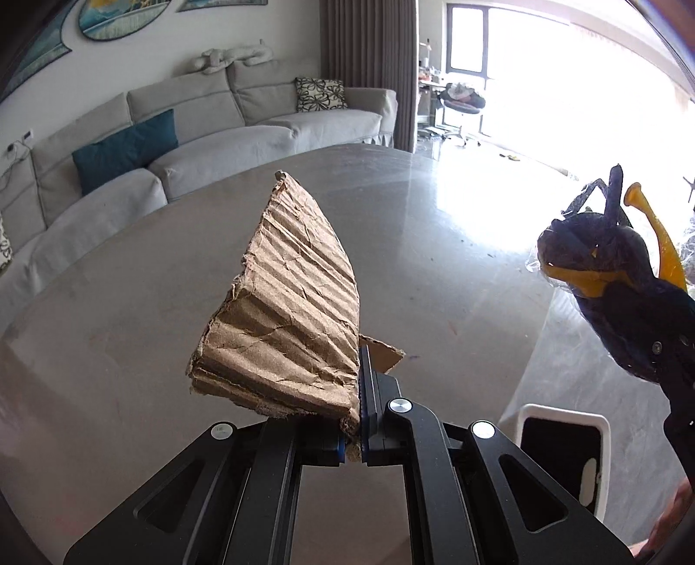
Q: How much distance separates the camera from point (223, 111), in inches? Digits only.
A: 51.9
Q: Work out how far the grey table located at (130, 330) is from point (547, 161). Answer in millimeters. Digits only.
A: 3996
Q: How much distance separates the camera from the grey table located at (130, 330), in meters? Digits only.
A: 0.233
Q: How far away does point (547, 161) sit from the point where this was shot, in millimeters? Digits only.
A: 2438
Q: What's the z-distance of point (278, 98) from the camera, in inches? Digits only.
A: 59.5
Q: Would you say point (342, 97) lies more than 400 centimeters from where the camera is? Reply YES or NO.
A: NO
